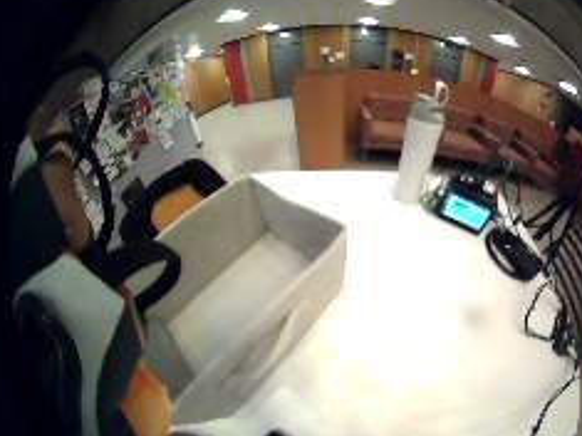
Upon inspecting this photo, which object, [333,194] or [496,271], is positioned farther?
[333,194]

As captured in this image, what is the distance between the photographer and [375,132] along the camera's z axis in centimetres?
140.0

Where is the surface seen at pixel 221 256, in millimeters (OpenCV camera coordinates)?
(-146, 78, 407)

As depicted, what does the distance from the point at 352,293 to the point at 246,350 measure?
0.739 feet

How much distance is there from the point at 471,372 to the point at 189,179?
965mm

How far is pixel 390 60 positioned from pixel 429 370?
606.8 cm

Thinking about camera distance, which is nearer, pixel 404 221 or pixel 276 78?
pixel 404 221

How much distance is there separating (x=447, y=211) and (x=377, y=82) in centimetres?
166.7

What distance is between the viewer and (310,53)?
4345 millimetres

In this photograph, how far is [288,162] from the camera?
1.962 metres

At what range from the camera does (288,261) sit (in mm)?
409

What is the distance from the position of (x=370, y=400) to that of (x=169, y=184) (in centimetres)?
87.3

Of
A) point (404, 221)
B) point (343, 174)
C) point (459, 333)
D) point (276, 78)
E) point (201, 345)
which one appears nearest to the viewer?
point (459, 333)

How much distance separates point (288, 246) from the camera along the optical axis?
0.436m

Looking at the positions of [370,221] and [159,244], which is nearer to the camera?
[159,244]

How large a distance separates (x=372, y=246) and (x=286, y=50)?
6.146 m

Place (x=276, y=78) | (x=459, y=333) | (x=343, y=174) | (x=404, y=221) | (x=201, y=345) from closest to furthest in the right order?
(x=459, y=333) → (x=201, y=345) → (x=404, y=221) → (x=343, y=174) → (x=276, y=78)

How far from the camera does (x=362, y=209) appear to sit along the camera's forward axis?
494 mm

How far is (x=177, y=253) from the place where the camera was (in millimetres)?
326

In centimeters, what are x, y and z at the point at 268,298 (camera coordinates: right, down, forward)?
(-4.5, 14.7, 35.7)

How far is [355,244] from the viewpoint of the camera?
419mm

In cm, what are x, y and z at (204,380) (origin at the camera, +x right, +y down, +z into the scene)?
(-8.5, 14.1, 13.3)

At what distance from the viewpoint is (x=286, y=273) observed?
38.9 centimetres
